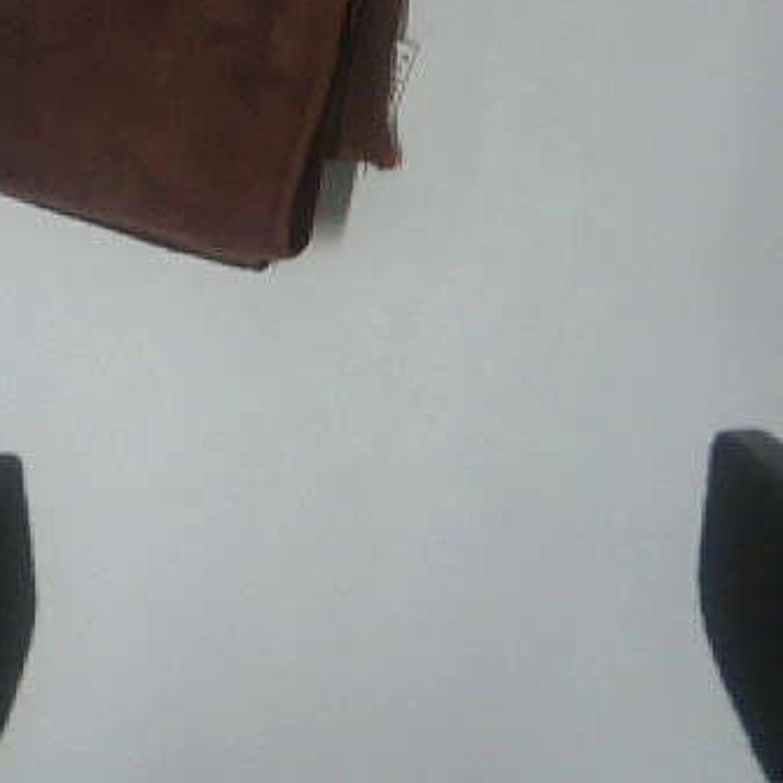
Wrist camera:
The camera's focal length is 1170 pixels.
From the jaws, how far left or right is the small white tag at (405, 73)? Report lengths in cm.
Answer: right 2.0
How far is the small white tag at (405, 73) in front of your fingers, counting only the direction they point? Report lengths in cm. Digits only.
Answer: 23.5
